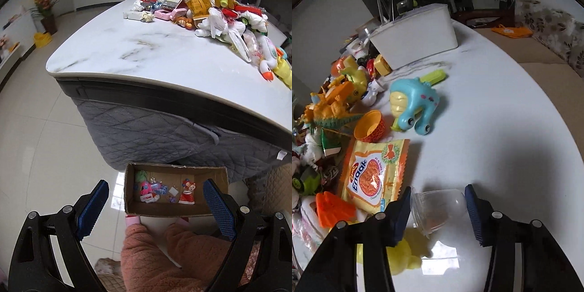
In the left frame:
From where this photo was taken, how far away is pixel <204, 47>? Answer in a sentence.
Answer:
From the viewpoint of this photo, pixel <204, 47> is 19.5 cm away.
Estimate depth: the grey quilted cover at <155, 135>. Answer in a sentence.
Answer:
The grey quilted cover at <155, 135> appears at a camera distance of 34.8 cm.
Which object has the greater depth, pixel <58, 94> or pixel <236, 151>? Answer in a sentence.
Answer:
Looking at pixel <58, 94> and pixel <236, 151>, the one further back is pixel <58, 94>.
Estimate depth: pixel <263, 130>. Answer in a sentence.
Answer:
The depth of pixel <263, 130> is 18.9 cm.
Pixel <80, 167>: less than 37 cm from camera? Answer yes or no.
Answer:
No.
